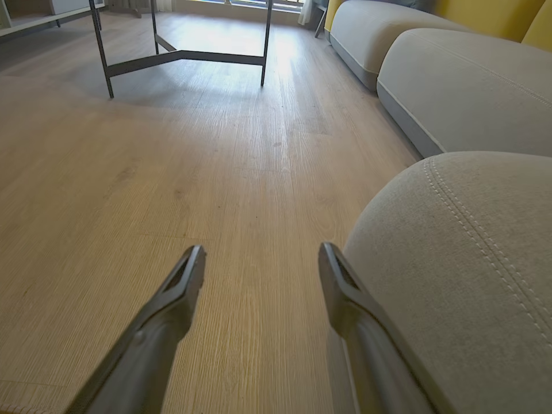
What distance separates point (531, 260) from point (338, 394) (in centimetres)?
33.7

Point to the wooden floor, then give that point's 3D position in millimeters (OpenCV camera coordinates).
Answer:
(64, 202), at (-503, -11, 636)

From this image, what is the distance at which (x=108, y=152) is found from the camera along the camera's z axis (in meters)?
0.810

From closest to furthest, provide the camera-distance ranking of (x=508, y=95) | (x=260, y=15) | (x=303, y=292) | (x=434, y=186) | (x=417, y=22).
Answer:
(x=434, y=186), (x=303, y=292), (x=508, y=95), (x=417, y=22), (x=260, y=15)

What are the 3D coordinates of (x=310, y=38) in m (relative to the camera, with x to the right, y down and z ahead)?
(0.300, -1.475, 2.478)

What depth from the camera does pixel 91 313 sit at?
448mm

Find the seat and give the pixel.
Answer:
[495, 259]

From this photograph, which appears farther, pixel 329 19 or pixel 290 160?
pixel 329 19

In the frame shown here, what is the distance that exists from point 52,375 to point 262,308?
32.4cm

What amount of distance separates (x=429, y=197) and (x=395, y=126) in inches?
41.11

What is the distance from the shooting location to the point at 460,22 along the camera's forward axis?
1.637m

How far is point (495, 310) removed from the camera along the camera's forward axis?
173mm

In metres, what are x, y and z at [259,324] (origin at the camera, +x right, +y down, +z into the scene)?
(-0.029, 0.196, 0.474)

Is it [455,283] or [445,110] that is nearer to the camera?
[455,283]

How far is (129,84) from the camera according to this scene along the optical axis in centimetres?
122.3

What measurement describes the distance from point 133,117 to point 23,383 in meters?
0.879

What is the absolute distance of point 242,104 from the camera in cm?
118.0

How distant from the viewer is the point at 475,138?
70.7 cm

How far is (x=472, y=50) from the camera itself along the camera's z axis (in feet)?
2.680
